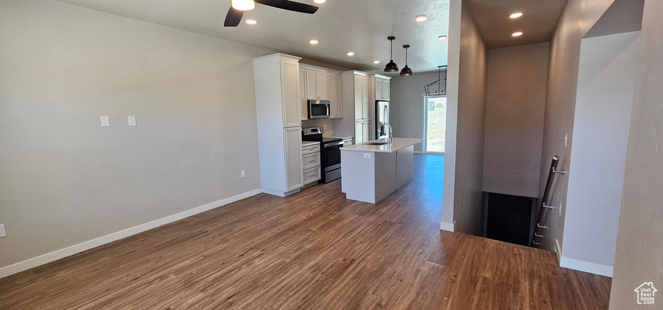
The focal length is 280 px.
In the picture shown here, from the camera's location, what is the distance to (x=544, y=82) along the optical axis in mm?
4582

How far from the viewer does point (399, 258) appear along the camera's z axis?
2.64 m

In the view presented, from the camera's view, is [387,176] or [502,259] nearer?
[502,259]

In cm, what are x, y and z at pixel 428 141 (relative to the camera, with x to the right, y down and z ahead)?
(302, -41, 877)

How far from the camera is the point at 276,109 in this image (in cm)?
452

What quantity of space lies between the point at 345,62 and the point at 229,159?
3364 mm

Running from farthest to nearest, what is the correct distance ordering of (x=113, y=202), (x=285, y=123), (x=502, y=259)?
(x=285, y=123) > (x=113, y=202) > (x=502, y=259)

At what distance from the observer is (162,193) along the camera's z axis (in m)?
3.60

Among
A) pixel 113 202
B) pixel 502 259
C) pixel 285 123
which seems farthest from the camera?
pixel 285 123

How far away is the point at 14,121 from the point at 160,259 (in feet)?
5.79

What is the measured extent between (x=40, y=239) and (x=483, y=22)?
5319 millimetres

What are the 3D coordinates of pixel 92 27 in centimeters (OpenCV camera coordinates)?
(-246, -131, 291)

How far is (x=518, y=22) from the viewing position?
11.2 feet

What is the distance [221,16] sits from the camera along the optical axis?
3.14 m

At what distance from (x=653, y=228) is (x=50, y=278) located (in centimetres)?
397

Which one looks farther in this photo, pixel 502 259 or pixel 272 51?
pixel 272 51

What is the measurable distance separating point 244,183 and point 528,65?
5.06m

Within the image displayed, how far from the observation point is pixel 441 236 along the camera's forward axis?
10.1 ft

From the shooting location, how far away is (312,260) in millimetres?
2643

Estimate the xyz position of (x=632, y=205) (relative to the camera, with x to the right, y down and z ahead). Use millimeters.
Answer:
(1201, 200, 1130)

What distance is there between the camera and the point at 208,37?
156 inches

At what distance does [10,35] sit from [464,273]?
4.39 m

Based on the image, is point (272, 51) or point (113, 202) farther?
point (272, 51)
